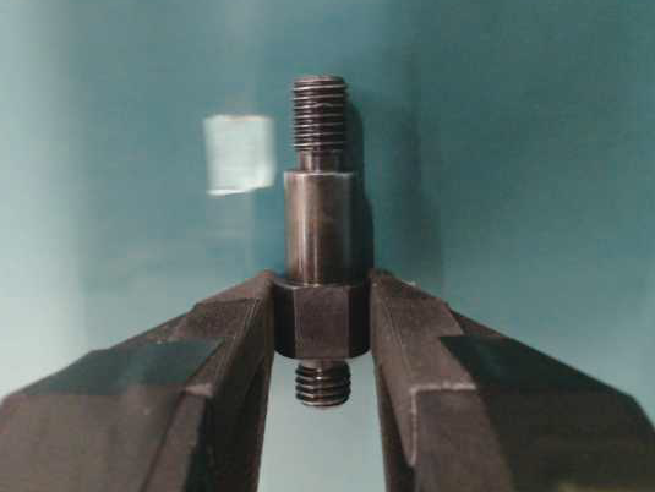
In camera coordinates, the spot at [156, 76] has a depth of 15.3 centimeters.
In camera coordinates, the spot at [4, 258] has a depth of 16.4 centimeters.
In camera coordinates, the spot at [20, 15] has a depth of 14.9 centimeters.
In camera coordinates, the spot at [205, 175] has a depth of 15.9 centimeters.
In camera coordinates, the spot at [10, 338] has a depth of 16.8 centimeters.
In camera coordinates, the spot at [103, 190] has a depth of 16.0 centimeters.
